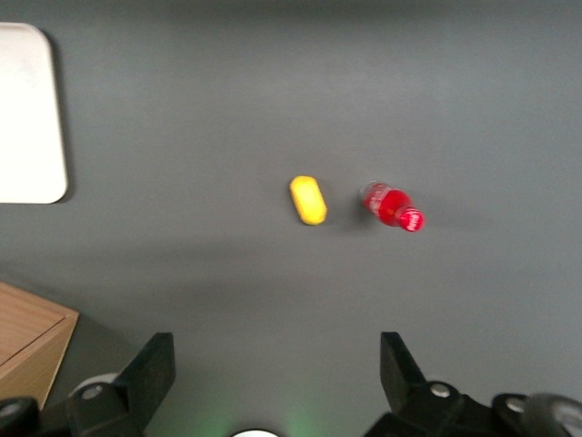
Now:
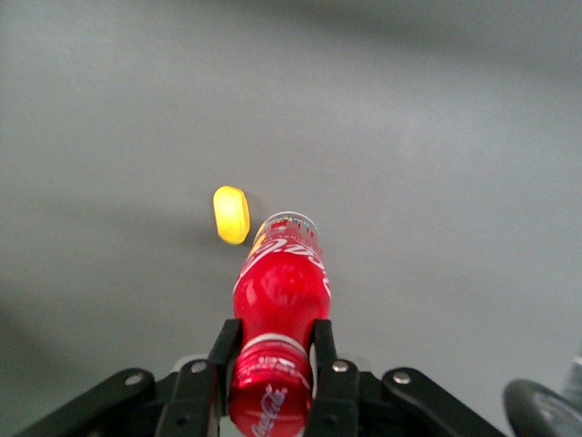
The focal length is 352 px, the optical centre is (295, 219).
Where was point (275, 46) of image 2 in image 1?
[313, 46]
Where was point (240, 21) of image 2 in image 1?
[278, 31]
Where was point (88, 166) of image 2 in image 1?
[170, 190]
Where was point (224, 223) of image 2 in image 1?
[307, 207]
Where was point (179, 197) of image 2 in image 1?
[256, 197]
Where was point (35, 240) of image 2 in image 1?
[137, 268]
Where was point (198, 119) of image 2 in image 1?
[259, 125]
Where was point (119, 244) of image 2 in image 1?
[212, 252]
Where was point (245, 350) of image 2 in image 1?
moved
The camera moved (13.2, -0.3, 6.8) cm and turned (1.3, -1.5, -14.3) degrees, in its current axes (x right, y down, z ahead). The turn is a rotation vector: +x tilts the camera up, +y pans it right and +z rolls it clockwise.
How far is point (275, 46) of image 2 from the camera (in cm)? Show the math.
In image 1: (313, 46)
Lens distortion: small
Without the rotation = (313, 46) rotated by (-1.3, 1.5, 14.3) degrees = (363, 66)
Disparity in x = 363 − 275 = 88 px
Pixels from centre = 363 − 295 = 68 px
Depth = (focal length × move right − pixels from centre × move ahead) / disparity = (352 × 13.2 − 68 × 6.8) / 88 = (4646.4 − 462.4) / 88 = 4184 / 88 = 47.5 cm
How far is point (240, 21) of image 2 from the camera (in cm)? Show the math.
In image 1: (278, 31)
Lens distortion: small
Without the rotation = (278, 31) rotated by (-1.3, 1.5, 14.3) degrees = (333, 44)
Disparity in x = 333 − 240 = 93 px
Pixels from centre = 333 − 295 = 38 px
Depth = (focal length × move right − pixels from centre × move ahead) / disparity = (352 × 13.2 − 38 × 6.8) / 93 = (4646.4 − 258.4) / 93 = 4388 / 93 = 47.2 cm
